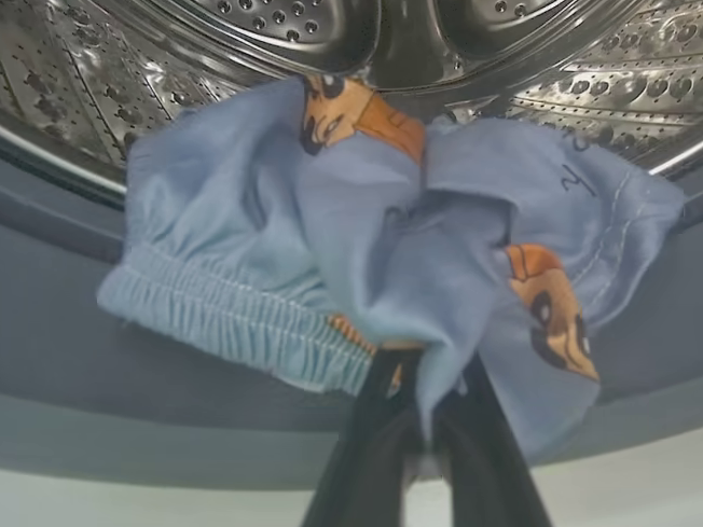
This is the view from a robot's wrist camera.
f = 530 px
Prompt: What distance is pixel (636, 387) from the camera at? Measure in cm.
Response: Looking through the camera, pixel (636, 387) is about 12.3 cm away.

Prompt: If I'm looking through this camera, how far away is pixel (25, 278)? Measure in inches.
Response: The estimated depth of pixel (25, 278) from the camera is 5.7 in.

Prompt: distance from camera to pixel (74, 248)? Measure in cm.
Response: In camera coordinates, pixel (74, 248) has a depth of 16.1 cm.

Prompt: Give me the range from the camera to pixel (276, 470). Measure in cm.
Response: Pixel (276, 470) lies at roughly 13.9 cm from the camera.

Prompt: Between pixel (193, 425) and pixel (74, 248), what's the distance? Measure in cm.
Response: The Euclidean distance from pixel (193, 425) to pixel (74, 248) measures 6.4 cm.

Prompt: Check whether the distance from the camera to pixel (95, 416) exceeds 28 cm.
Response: no

